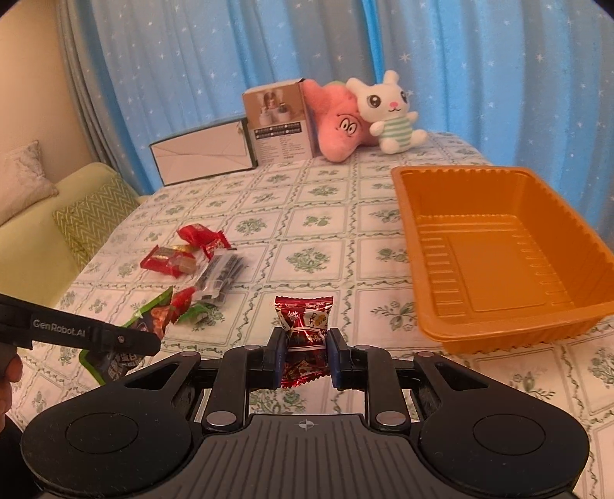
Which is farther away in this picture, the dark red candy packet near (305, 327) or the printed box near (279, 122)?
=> the printed box
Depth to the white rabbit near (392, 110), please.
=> ~53.7 cm
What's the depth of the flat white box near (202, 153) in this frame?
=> ~65.1 cm
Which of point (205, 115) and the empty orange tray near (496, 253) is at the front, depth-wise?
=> the empty orange tray near (496, 253)
